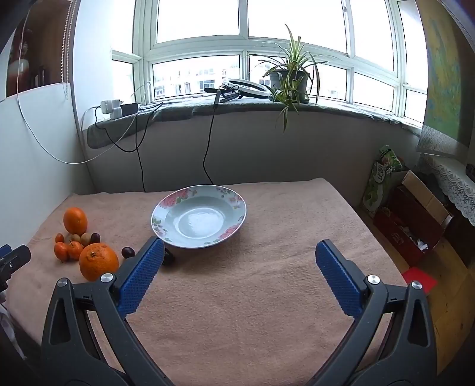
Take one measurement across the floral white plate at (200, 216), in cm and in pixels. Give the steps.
Physical span ≈ 17.7 cm
Edge pixels: (151, 226), (246, 207)
Span in pixels = √((246 − 151)² + (226 − 207)²) = 97 px
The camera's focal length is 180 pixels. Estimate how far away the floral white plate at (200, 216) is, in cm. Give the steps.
Distance = focal length × physical span / span in pixels = 180 × 17.7 / 97 = 32.8 cm
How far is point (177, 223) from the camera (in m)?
0.338
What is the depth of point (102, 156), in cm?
51.9
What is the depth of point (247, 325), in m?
0.176
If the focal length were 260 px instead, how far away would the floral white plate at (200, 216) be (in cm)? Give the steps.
Distance = focal length × physical span / span in pixels = 260 × 17.7 / 97 = 47.4 cm
